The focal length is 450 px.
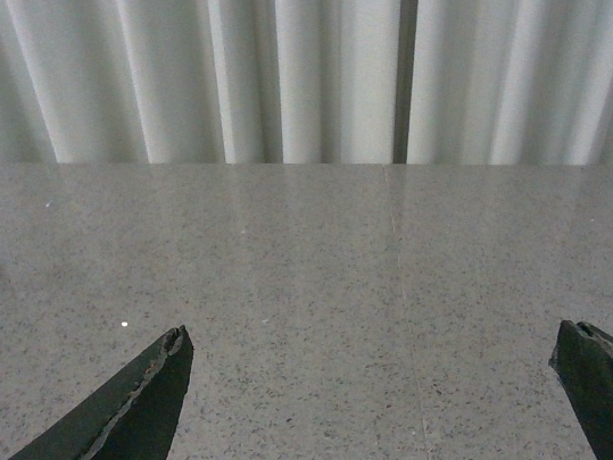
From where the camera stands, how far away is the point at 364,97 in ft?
2.02

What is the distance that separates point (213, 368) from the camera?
0.31m

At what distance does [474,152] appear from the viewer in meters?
0.66

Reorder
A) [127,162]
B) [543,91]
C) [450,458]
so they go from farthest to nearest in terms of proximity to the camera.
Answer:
[127,162], [543,91], [450,458]

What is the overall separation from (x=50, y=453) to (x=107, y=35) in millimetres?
667

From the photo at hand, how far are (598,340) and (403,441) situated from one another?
194 millimetres

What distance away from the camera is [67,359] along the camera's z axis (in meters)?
0.32

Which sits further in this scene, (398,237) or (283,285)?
(398,237)

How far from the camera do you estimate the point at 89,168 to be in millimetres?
647

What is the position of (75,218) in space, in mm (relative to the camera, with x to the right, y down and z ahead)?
(-257, -13, 512)

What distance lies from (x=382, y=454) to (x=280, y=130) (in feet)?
1.64

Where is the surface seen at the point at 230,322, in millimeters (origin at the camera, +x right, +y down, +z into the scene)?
(-58, 71, 349)

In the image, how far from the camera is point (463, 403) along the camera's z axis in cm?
27.4

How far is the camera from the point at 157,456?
84mm

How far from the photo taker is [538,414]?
0.869ft

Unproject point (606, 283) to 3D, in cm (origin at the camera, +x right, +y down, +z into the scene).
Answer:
(26.0, 4.6, 37.9)

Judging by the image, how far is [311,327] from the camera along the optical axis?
1.112 feet

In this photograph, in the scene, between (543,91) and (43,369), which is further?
(543,91)

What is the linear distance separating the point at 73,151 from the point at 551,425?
678mm

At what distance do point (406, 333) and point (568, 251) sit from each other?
8.22 inches

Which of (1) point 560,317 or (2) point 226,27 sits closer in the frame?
(1) point 560,317

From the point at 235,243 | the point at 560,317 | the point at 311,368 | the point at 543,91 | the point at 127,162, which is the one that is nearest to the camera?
the point at 311,368

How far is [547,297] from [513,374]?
0.10 m
